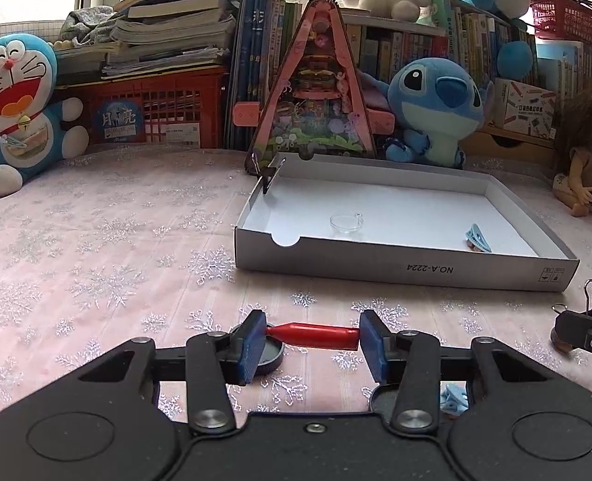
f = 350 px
The distance from the camera to the red cap @ (314, 336) comes out to fifteen centimetres.
The vector from the surface at (48, 144) to the red cap @ (314, 336) has a length of fifty-four centimetres.
Along the camera's viewing axis, the surface at (468, 95) is forty centimetres out.
The 3D distance between the surface at (250, 249) and the surface at (243, 5) comes to forty-two centimetres.
Comparing the surface at (243, 5) and the surface at (250, 249), the smaller distance from the camera belongs to the surface at (250, 249).
The surface at (252, 212) and the surface at (275, 285) sit about eight centimetres from each other.
